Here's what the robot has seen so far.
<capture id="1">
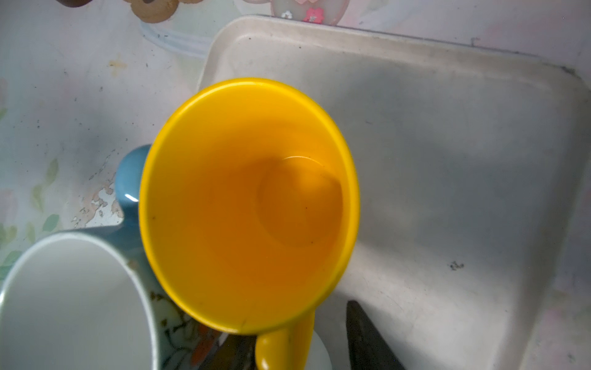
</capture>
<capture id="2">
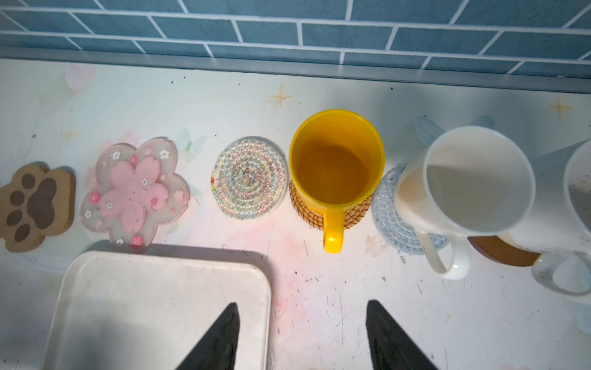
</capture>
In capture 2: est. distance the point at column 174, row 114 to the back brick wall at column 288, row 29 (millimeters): 202
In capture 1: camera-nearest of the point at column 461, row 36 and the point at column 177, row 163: point at column 177, row 163
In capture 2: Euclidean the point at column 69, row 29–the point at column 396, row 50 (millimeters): 512
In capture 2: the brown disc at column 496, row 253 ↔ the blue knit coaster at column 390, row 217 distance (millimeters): 121
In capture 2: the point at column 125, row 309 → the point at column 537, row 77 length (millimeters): 648
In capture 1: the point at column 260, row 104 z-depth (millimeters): 76
